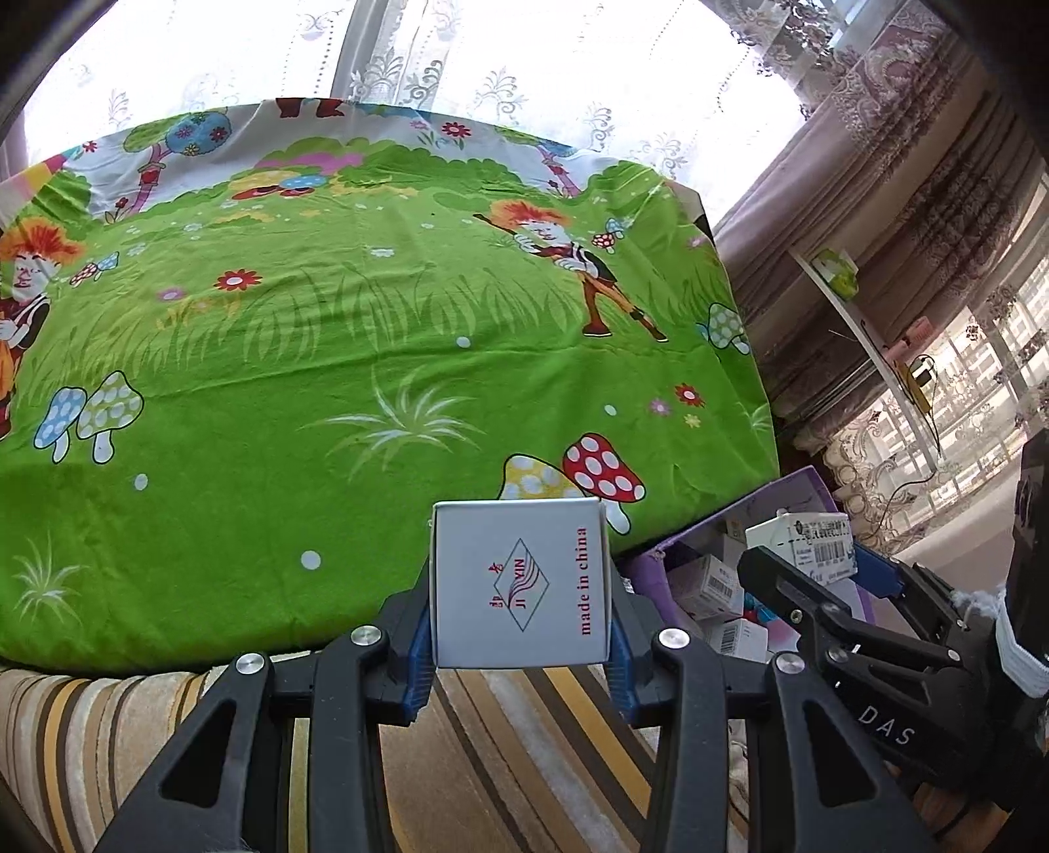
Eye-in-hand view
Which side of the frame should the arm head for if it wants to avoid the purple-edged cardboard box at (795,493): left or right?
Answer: Left.
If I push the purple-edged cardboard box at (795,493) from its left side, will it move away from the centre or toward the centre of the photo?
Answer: Away from the centre.
